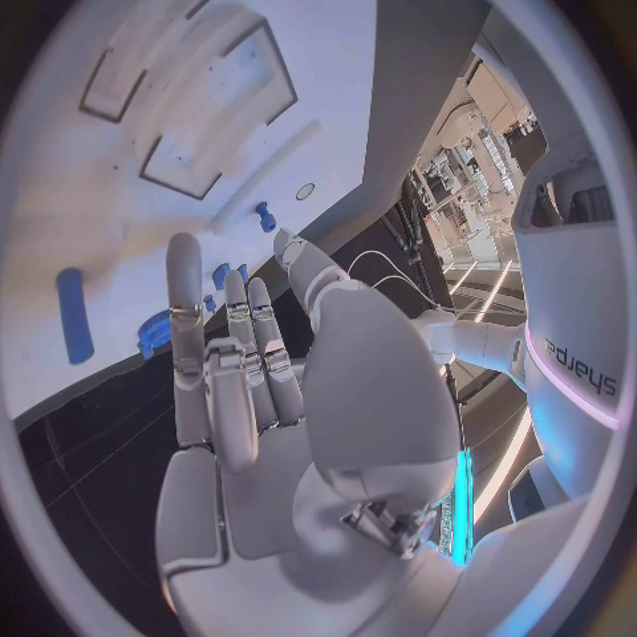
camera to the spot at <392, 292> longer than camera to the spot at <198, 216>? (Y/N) Y.
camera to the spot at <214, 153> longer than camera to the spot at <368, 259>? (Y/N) N.
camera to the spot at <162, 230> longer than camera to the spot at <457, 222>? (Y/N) N.
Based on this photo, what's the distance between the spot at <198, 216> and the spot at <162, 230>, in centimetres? Roughly 2.8 centimeters.
